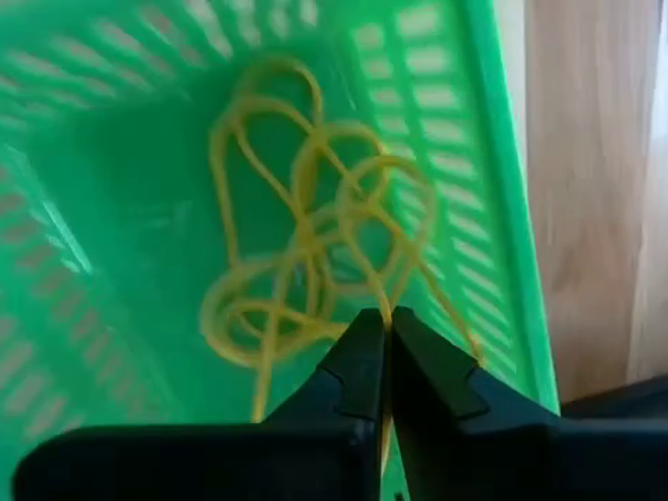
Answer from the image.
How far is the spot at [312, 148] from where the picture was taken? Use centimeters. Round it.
approx. 12 cm

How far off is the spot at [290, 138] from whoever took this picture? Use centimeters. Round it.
approx. 12 cm

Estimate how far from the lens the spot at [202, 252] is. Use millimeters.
approx. 130 mm

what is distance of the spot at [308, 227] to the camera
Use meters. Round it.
approx. 0.13 m

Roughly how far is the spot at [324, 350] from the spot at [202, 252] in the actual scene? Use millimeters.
approx. 49 mm

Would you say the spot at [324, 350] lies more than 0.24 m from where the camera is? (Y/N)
N

